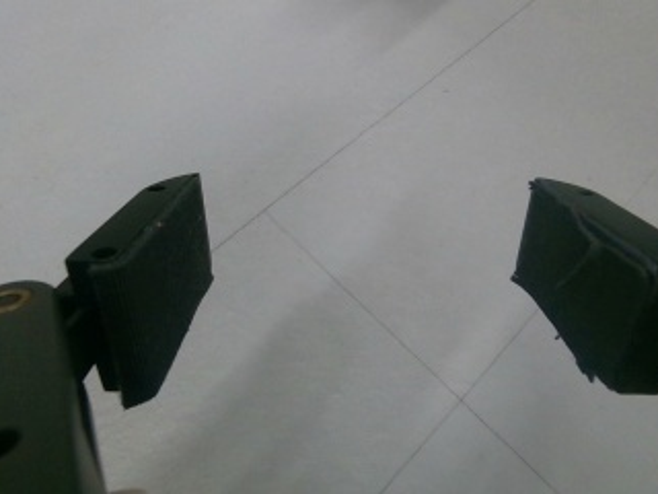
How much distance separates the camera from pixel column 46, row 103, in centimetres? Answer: Around 18.5 cm
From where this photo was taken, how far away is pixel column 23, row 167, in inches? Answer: Around 6.7 in
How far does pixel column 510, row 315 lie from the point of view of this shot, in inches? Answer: Around 5.7 in
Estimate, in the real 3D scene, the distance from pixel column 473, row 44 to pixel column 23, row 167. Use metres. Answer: Around 0.195 m
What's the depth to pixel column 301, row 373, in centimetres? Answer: Around 13.5 cm
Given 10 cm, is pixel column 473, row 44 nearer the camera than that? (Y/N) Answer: N
